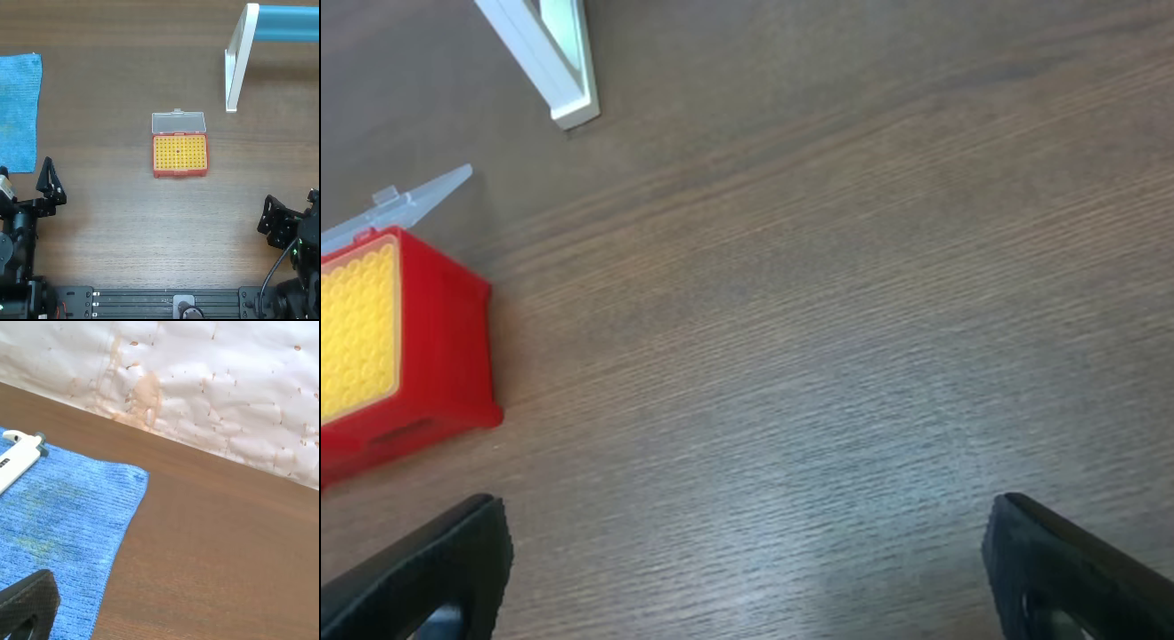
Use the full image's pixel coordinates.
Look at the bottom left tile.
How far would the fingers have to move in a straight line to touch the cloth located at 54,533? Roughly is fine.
Around 26 cm, I'd say.

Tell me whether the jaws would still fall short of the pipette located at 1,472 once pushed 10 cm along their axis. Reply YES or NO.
YES.

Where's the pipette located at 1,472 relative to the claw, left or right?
left

